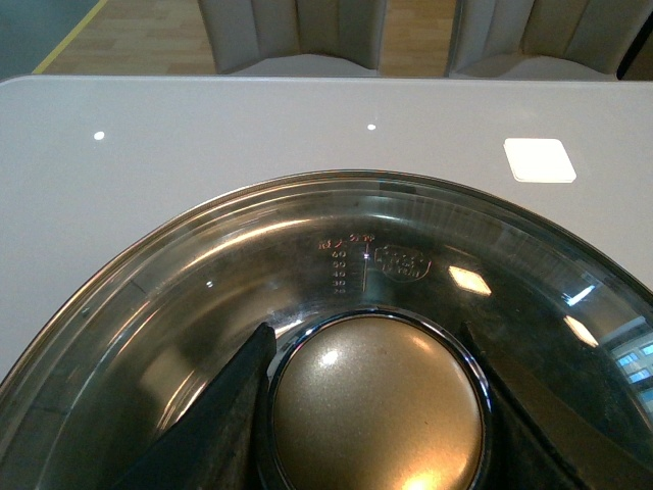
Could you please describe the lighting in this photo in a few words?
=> Indoor lighting with shiny reflections
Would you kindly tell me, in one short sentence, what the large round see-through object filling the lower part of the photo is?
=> It is a glass pot lid.
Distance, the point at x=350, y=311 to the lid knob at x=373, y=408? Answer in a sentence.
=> The segment joining the point at x=350, y=311 and the lid knob at x=373, y=408 has a length of 2.1 cm.
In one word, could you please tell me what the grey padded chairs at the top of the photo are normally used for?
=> Sitting
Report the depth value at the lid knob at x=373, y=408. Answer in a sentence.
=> The lid knob at x=373, y=408 appears at a camera distance of 7.6 cm.
